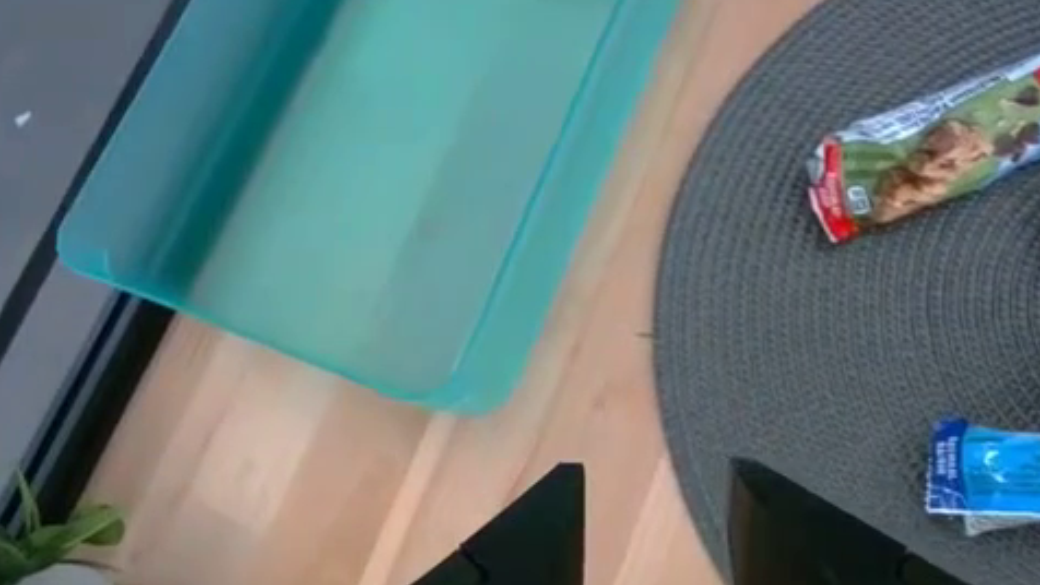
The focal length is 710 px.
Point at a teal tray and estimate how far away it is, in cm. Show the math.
Location: (335, 197)
Edges: (171, 33), (589, 207)
Size in the image = √((589 - 171)² + (207 - 33)²) = 453 px
Real size ≈ 19.7 cm
Distance from the camera = focal length × real size / size in the image = 710 × 19.7 / 453 = 30.9 cm
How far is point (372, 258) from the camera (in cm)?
32.0
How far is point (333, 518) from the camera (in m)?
0.290
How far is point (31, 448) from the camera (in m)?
0.315
